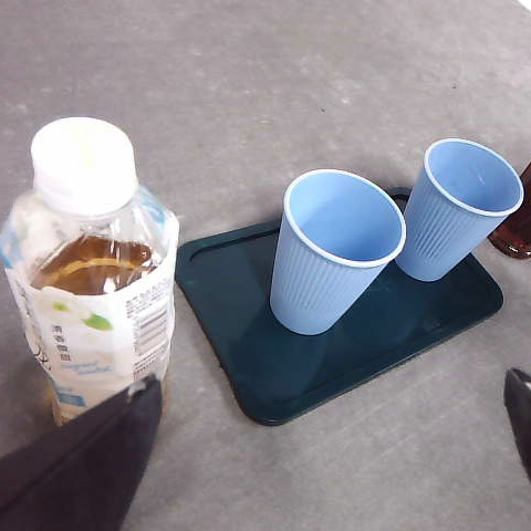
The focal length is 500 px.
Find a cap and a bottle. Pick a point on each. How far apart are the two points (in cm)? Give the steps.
Cap: at (81, 155), depth ≈ 16.2 cm
Bottle: at (86, 242), depth ≈ 17.7 cm
Gap across the image ≈ 2.8 cm
Depth gap = 17.7 − 16.2 = 1.5 cm
Straight-line distance = √(gap across the image² + depth gap²) = √(2.8² + 1.5²) = 3.2 cm
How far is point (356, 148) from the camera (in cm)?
55.1
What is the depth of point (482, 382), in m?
0.415
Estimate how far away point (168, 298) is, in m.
0.216
